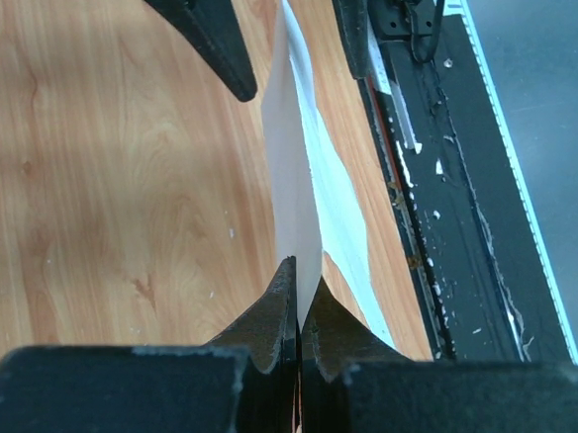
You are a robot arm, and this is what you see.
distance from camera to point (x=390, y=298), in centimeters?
34.2
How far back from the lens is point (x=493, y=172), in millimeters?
395
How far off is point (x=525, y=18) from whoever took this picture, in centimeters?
45.5
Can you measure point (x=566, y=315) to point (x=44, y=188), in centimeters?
44.7
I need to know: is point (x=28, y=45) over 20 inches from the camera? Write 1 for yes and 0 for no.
0
